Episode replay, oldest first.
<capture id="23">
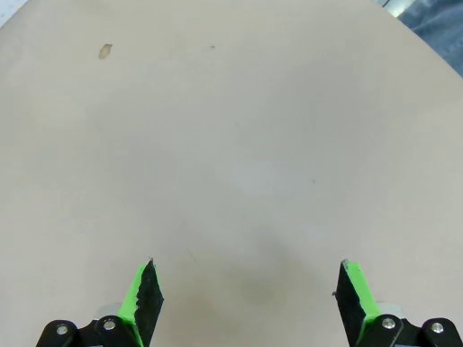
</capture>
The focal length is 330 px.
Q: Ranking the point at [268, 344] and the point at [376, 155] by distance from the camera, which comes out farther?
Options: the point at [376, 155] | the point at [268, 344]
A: the point at [376, 155]
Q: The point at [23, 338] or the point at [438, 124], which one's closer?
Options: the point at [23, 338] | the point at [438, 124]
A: the point at [23, 338]
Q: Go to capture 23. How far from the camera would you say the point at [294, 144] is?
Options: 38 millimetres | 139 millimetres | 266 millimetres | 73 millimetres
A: 266 millimetres
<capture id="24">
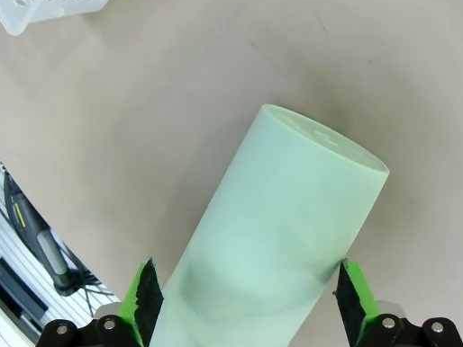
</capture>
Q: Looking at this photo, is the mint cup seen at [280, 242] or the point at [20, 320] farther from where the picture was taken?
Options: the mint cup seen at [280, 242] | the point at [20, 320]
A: the point at [20, 320]
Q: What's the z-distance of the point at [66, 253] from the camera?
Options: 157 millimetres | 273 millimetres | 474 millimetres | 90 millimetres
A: 474 millimetres
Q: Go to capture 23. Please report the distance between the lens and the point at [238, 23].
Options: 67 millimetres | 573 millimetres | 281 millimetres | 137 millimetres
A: 281 millimetres
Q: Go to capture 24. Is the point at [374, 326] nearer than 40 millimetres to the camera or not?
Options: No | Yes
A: No
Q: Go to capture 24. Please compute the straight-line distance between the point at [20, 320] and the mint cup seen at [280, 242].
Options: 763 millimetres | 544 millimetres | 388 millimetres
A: 763 millimetres
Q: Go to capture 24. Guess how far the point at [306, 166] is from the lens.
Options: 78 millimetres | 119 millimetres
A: 119 millimetres
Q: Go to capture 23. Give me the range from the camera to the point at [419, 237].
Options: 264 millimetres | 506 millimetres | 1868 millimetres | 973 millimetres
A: 264 millimetres
